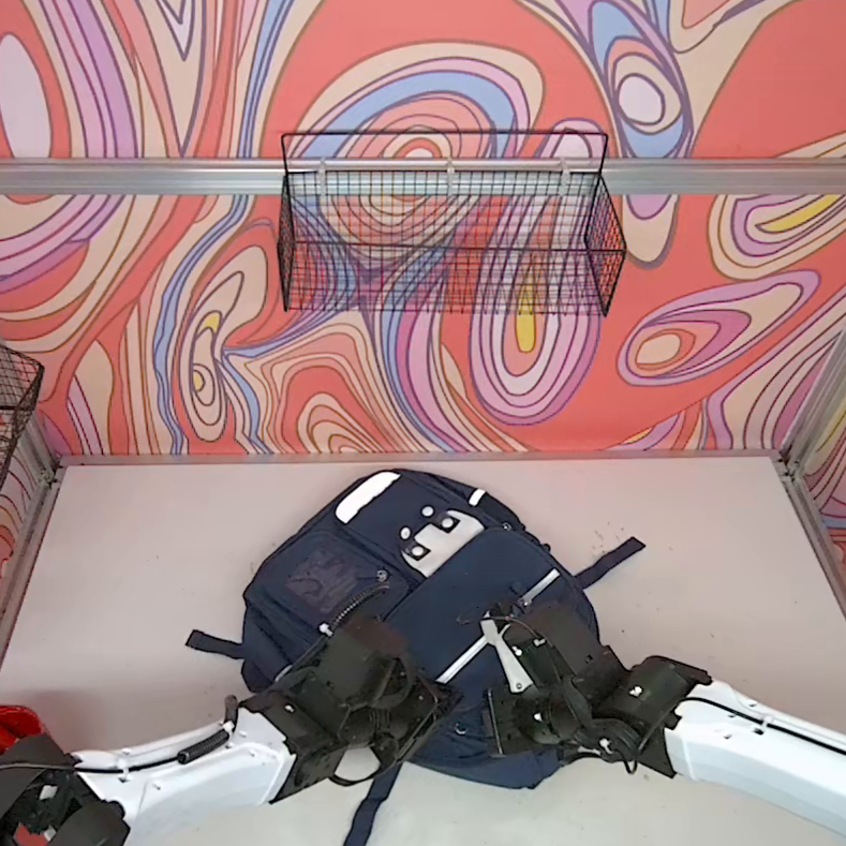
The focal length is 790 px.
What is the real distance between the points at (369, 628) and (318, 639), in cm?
4.6
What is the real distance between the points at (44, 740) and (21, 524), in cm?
82.2
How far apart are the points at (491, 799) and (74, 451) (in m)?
0.848
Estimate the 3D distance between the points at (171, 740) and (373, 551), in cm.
49.3
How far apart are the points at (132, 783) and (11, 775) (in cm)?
7.0
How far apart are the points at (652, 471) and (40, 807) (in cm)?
106.7
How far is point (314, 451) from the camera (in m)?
1.277
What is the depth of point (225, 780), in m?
0.560
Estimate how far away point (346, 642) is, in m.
0.681
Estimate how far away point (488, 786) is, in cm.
87.3
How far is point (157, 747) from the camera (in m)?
0.532
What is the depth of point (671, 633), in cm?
103.9
